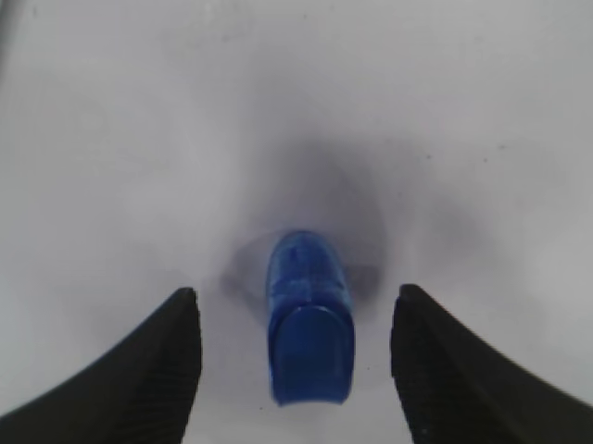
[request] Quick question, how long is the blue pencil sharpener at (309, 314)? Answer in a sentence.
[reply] The actual length of the blue pencil sharpener at (309, 314) is close to 4.2 centimeters.
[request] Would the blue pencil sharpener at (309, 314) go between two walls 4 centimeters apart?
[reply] yes
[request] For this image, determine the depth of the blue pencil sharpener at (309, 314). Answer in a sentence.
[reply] The blue pencil sharpener at (309, 314) has a depth from the camera of 9.6 centimeters.
